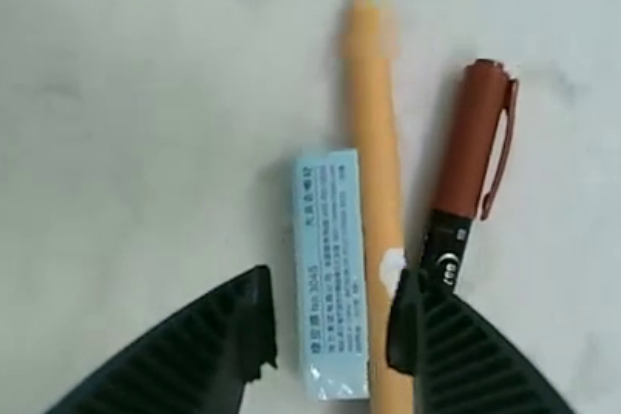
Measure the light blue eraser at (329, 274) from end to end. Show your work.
Actual size ≈ 6.2 cm
Endpoints: (324, 155), (336, 399)
Apparent size = √((336 − 324)² + (399 − 155)²) = 244 px
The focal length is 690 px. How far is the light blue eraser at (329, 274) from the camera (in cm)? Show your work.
Depth = focal length × actual size / apparent size = 690 × 6.2 / 244 = 17.5 cm
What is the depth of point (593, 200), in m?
0.201
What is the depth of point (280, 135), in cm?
19.3
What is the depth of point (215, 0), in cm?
19.4
